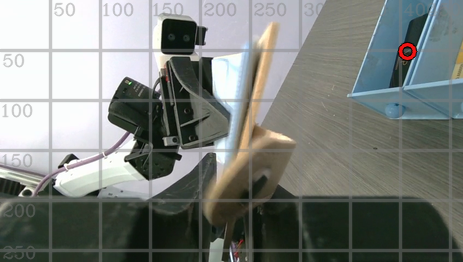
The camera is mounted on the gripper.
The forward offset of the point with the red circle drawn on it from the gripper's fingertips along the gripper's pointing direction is 18.7 centimeters.
